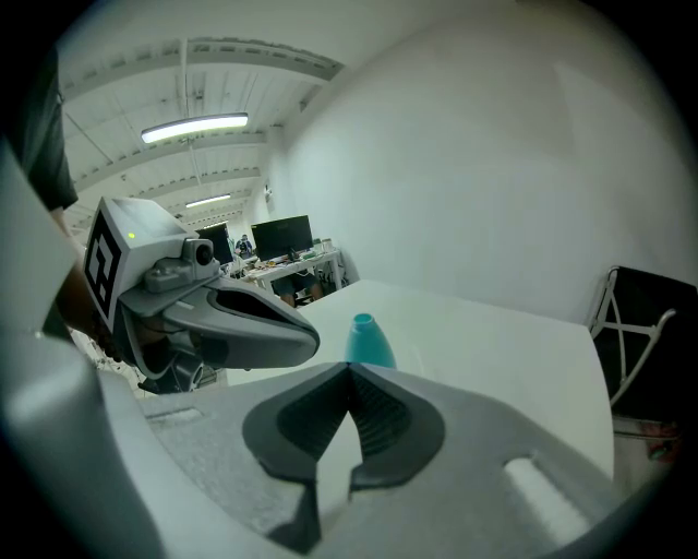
depth reading for the spot at pixel 406,137: 3 ft
the spot at pixel 296,190 minus the spot at pixel 337,181 depth: 2 ft
depth at the spot at pixel 302,149: 6 ft
front-most of the spot at pixel 322,235, the spot at pixel 227,174: the spot at pixel 322,235
straight-line distance the spot at pixel 337,181 to the spot at pixel 400,336: 6 ft
